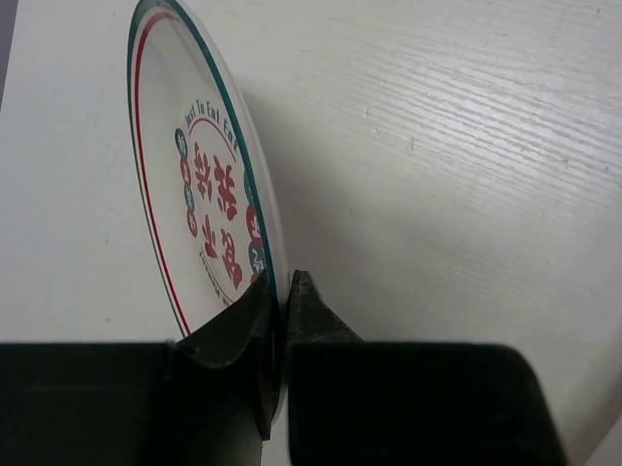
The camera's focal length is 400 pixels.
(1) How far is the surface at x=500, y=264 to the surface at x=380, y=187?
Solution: Around 7.9 cm.
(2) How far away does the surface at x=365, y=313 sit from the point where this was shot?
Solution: 24.5 cm.
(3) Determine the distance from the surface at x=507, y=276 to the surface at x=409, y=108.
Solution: ~10.8 cm
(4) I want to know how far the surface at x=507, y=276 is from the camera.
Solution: Maybe 21.9 cm.
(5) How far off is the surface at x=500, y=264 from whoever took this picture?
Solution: Around 21.9 cm.
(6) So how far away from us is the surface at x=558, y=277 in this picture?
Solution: About 21.2 cm.
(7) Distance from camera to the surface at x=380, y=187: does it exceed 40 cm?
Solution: No.
